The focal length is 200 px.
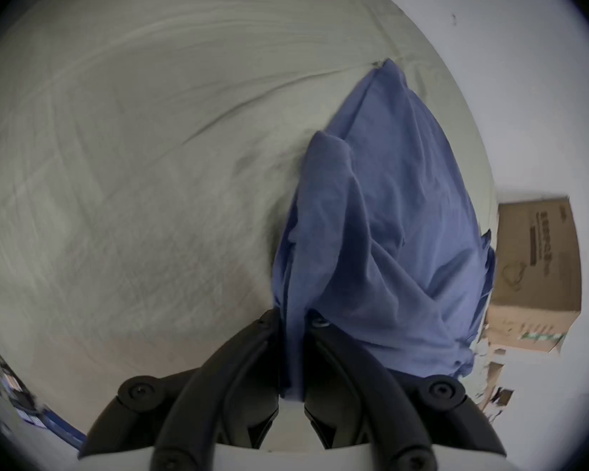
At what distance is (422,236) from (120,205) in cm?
21.7

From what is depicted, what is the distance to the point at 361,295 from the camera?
4.91 inches

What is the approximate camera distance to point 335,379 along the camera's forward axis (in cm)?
6.3

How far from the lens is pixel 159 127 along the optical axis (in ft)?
0.248

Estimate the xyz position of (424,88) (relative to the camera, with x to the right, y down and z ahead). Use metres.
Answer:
(0.206, -0.228, 0.217)

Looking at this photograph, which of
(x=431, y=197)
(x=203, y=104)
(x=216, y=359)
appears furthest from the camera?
(x=431, y=197)

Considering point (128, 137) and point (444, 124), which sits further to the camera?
point (444, 124)

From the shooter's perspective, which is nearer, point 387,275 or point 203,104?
point 203,104

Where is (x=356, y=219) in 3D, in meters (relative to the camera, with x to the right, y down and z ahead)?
(0.039, -0.010, 0.121)

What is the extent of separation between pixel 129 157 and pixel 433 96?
40.2 cm

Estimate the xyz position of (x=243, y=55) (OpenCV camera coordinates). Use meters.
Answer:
(-0.031, -0.110, 0.088)

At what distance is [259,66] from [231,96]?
0.100ft

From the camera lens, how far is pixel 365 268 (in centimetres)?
12.3

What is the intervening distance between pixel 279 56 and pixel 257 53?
0.016 meters

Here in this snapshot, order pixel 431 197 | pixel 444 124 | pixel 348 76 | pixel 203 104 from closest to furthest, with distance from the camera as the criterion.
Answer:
pixel 203 104 < pixel 348 76 < pixel 431 197 < pixel 444 124

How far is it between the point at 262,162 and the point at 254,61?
0.228 ft

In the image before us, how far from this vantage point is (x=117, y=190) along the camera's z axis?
6.8 centimetres

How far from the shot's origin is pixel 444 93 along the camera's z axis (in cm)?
28.6

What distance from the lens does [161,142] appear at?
0.077 m

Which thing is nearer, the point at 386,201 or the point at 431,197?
the point at 386,201

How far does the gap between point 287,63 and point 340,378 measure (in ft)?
0.580

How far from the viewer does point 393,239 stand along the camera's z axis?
0.473ft

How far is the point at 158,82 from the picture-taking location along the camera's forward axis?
0.227ft
